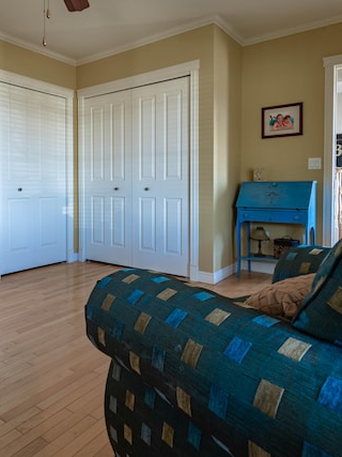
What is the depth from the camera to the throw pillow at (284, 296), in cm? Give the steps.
Opposite edges: (243, 302), (313, 281)
Physical size across the line of sight ≈ 16.2 cm
Size in the image = sqrt((313 - 243)^2 + (302 - 281)^2) = 73 px
Focal length ≈ 380 px
Distance = focal length * physical size / size in the image = 380 * 16.2 / 73 = 84.3 cm
